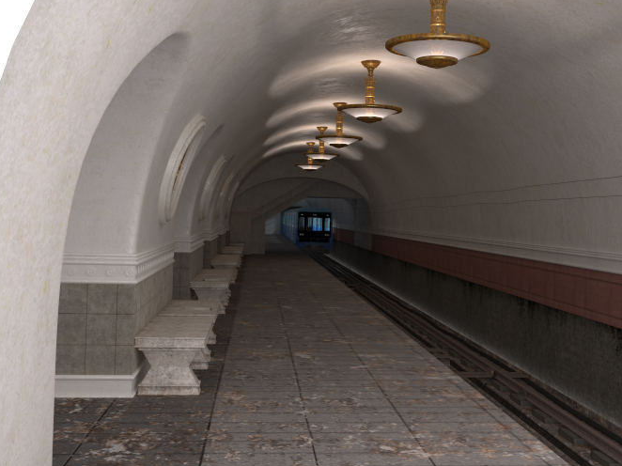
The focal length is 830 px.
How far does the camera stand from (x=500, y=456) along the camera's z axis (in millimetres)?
5673

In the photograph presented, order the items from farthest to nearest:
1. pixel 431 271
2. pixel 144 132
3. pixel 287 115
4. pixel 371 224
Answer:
pixel 371 224
pixel 431 271
pixel 287 115
pixel 144 132

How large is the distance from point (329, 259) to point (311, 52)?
3880 cm

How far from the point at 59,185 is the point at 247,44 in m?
4.31

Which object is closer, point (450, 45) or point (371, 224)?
point (450, 45)

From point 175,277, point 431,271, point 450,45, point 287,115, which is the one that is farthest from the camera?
point 431,271

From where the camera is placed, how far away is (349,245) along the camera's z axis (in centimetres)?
4154

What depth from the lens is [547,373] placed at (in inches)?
518

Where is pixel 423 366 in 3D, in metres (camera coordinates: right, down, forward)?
(1.22, 1.45, 9.02)

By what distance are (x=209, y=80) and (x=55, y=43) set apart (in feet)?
15.4

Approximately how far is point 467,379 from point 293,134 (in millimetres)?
11214

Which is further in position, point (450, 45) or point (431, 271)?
point (431, 271)

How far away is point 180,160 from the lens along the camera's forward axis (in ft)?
27.6

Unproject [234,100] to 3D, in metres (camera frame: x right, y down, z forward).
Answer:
(-0.99, -1.72, 10.75)

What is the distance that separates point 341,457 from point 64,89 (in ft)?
10.2

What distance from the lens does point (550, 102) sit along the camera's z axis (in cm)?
1068

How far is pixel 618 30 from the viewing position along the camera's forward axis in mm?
7820

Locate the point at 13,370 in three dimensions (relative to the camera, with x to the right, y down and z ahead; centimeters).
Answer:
(-131, 60, 377)

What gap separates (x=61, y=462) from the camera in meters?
5.41

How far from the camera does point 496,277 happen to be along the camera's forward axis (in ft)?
51.5

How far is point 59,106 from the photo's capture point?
3798 millimetres

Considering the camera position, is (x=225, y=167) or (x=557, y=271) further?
(x=225, y=167)

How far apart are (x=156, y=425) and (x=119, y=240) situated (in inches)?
67.7
